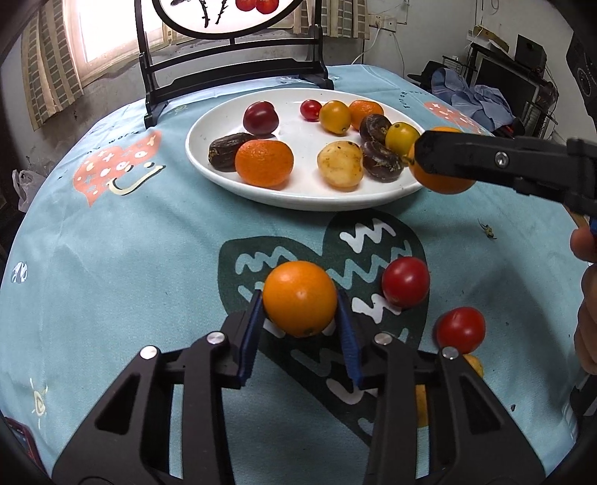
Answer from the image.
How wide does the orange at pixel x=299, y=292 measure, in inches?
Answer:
1.4 inches
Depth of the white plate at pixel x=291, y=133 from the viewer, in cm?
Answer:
24.5 centimetres
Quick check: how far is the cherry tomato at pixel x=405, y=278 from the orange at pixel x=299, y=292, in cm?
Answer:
5.9 centimetres
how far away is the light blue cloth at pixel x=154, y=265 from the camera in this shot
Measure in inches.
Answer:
5.5 inches
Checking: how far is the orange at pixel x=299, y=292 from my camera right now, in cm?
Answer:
10.0 centimetres
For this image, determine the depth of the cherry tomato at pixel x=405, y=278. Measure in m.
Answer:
0.114 metres
